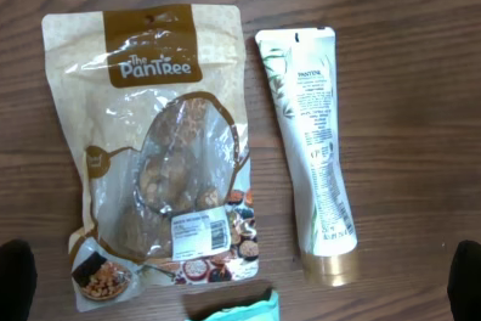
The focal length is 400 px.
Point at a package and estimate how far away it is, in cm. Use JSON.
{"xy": [146, 66], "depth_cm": 29.6}
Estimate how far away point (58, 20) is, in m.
0.294
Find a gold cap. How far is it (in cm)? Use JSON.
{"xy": [329, 270], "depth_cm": 31.1}
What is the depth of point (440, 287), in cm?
9.2
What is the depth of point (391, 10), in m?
0.367
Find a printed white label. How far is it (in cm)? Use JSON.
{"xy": [201, 227], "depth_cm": 31.5}
